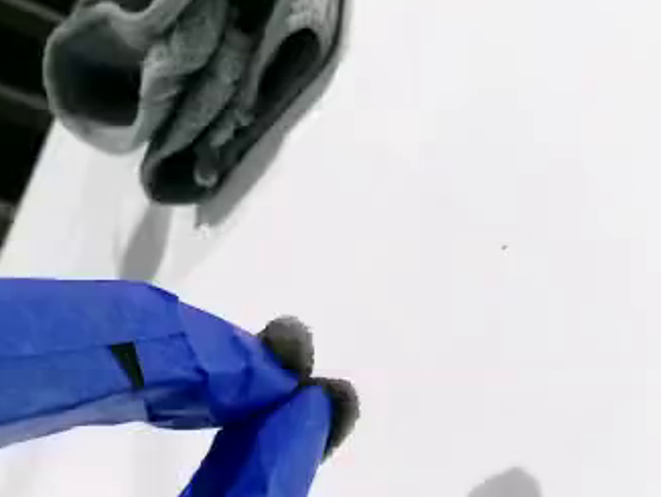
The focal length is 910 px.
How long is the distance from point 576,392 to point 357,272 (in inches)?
3.22

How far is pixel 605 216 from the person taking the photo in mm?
148

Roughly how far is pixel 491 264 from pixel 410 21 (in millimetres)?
84

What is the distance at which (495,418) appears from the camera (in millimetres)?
157

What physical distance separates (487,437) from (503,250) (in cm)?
3.5

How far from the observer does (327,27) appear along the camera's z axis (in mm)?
268

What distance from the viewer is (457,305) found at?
17.7 cm

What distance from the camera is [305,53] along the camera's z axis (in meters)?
0.28

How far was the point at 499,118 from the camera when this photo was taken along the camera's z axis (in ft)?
0.60

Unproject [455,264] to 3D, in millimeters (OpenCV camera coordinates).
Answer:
(25, 3, 181)

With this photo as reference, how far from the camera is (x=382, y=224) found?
21.2 cm

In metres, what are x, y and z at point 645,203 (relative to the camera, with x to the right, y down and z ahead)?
(0.049, -0.007, 0.141)

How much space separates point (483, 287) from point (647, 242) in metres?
0.04

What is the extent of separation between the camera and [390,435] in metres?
0.18

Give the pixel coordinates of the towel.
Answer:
[207,1]
